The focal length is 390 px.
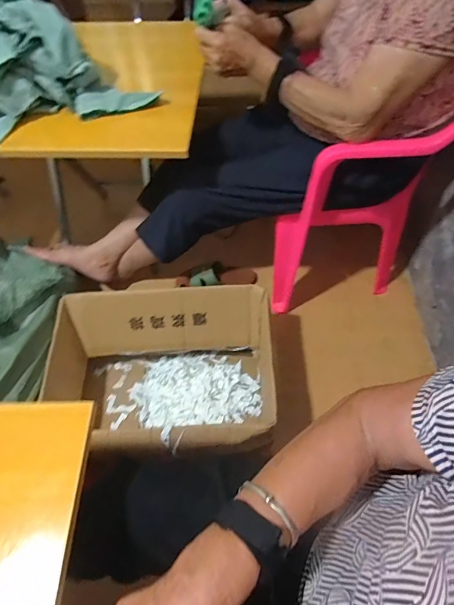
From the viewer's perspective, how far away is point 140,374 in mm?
954

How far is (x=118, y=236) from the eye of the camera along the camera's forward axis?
0.998 meters

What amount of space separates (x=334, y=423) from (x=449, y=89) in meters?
0.623

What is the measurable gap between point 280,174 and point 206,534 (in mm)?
675

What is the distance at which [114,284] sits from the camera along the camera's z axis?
1.185 meters

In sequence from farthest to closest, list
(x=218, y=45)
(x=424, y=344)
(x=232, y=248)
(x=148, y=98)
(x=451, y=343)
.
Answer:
1. (x=232, y=248)
2. (x=424, y=344)
3. (x=451, y=343)
4. (x=148, y=98)
5. (x=218, y=45)

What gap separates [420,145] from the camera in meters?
0.673

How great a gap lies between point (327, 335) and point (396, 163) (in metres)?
0.476

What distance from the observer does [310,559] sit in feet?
1.286

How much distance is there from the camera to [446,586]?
220 millimetres

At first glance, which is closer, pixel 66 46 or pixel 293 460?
pixel 293 460

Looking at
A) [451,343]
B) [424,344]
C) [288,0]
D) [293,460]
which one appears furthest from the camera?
[288,0]

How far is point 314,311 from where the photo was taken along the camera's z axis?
1046 millimetres

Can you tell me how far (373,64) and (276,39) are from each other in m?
0.267

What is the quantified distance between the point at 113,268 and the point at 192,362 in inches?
12.91

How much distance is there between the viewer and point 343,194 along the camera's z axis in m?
0.788

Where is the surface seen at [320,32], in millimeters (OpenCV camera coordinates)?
(201, -581, 830)

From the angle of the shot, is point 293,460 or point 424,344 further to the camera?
point 424,344

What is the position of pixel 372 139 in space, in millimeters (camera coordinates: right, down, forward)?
(254, -286, 676)

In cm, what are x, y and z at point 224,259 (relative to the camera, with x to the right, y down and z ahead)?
(-0.6, -13.1, 117.2)

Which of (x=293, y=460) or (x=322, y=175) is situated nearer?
(x=293, y=460)

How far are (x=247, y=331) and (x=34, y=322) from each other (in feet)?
1.531

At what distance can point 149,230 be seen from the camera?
36.06 inches
